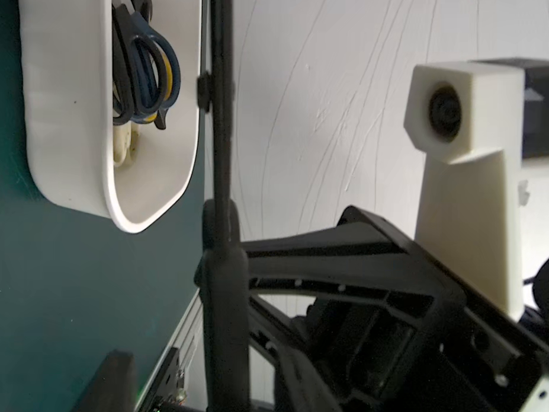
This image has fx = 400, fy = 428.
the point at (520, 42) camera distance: 58 cm
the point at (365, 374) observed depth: 16 cm
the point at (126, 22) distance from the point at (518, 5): 55 cm
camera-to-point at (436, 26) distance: 58 cm
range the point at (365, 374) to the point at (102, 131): 15 cm
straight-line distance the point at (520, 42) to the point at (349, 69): 22 cm
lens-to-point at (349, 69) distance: 60 cm
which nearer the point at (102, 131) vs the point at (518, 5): The point at (102, 131)
